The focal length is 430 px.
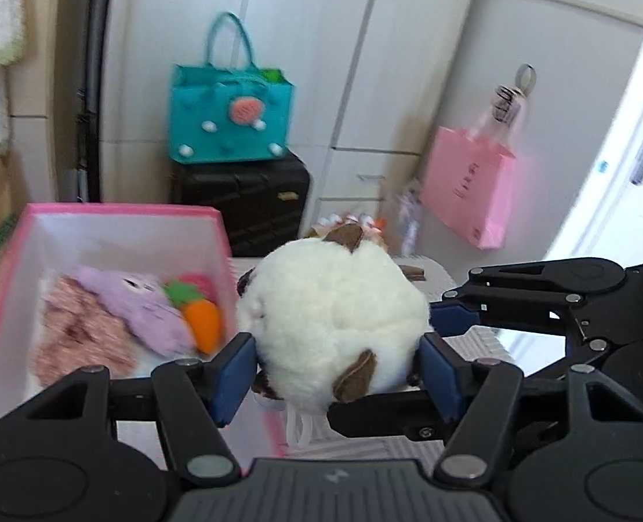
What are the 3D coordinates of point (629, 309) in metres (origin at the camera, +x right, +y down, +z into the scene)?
(0.138, 0.024, 0.158)

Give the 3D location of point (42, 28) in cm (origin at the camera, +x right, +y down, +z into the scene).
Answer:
(-75.7, -61.1, 85.5)

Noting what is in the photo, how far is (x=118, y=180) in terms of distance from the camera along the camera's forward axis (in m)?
1.125

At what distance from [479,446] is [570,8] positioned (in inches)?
46.17

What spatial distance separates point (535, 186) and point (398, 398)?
101.9cm

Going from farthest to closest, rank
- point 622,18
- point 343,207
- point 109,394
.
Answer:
point 343,207, point 622,18, point 109,394

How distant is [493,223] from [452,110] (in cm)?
45.4

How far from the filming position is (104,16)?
831 millimetres

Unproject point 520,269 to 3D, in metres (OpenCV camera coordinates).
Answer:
(0.109, 0.006, 0.220)

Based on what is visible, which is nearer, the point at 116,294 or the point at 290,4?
the point at 116,294

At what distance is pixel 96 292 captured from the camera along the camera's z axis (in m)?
0.344

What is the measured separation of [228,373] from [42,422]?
0.062 m

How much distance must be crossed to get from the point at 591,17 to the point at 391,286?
1045mm

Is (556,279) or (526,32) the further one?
(526,32)

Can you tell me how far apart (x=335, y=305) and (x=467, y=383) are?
0.196 feet

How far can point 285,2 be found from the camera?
0.983 m

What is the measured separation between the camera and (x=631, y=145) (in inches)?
31.46

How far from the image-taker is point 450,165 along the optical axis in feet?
3.949

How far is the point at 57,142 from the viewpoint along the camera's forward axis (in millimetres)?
1116

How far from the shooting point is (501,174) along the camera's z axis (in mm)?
1011

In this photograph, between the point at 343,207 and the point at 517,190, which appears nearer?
the point at 517,190

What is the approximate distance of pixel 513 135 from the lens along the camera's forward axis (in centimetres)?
104.1

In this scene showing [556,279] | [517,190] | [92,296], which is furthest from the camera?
[517,190]
